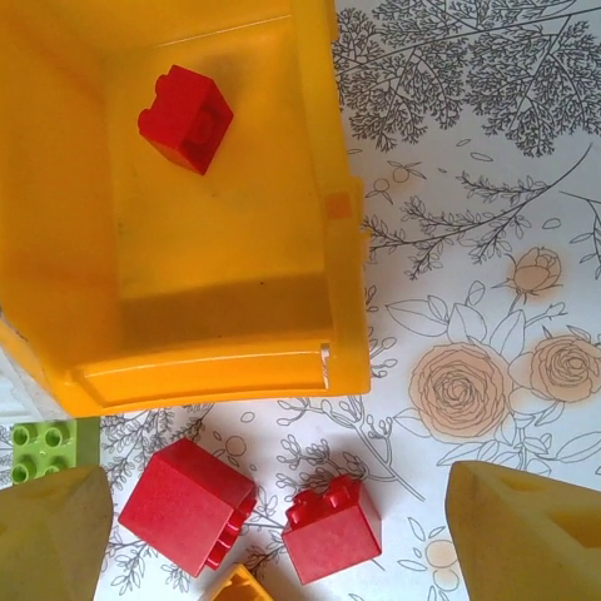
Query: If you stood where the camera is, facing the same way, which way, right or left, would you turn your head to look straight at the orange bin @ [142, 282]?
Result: Left
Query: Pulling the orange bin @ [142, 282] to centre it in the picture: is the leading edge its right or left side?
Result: Right
